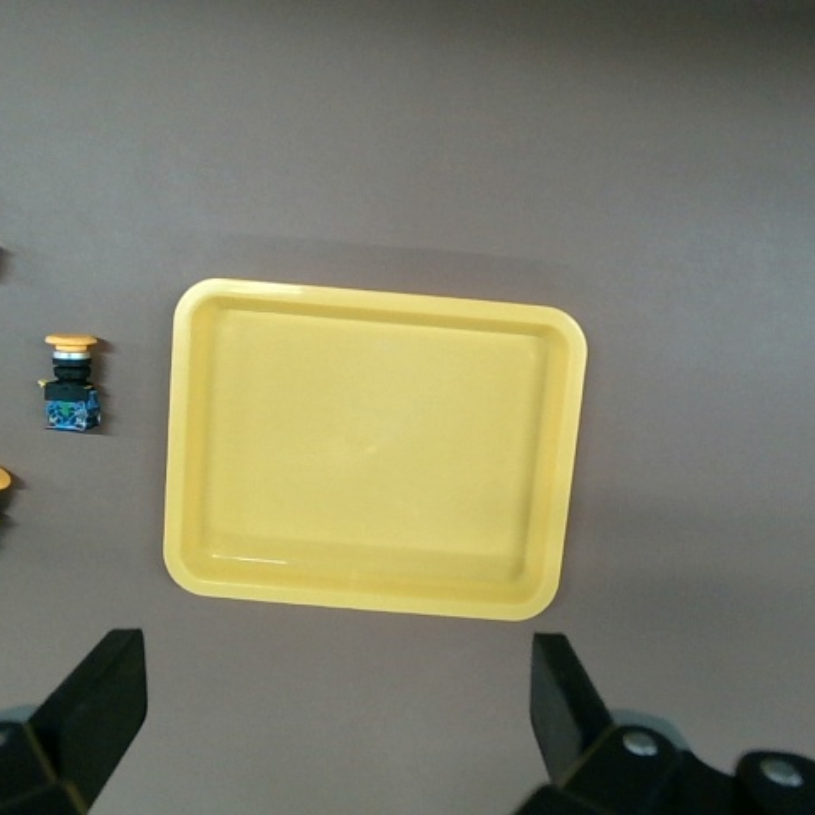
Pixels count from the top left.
fingertip distance (the yellow tray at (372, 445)): 40.3 centimeters
